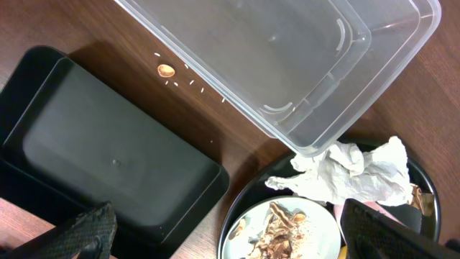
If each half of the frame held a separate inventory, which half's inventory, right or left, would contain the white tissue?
right

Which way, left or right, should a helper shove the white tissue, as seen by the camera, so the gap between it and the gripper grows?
right

